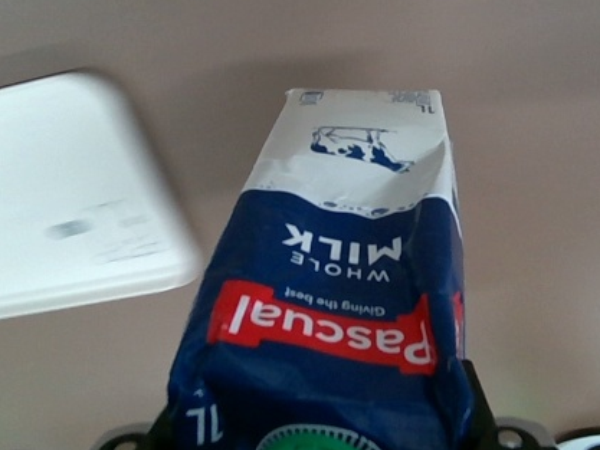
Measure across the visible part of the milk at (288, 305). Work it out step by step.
Actual span ≈ 6.8 cm
Edges: (193, 305), (464, 305)
Span in the image = 464 − 193 = 271 px
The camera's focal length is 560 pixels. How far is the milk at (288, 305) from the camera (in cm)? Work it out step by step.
Distance = focal length × actual span / span in the image = 560 × 6.8 / 271 = 14.1 cm
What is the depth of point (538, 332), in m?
0.562
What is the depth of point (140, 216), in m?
0.491
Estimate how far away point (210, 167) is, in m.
0.473
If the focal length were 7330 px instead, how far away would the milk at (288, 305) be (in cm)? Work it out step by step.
Distance = focal length × actual span / span in the image = 7330 × 6.8 / 271 = 183.9 cm
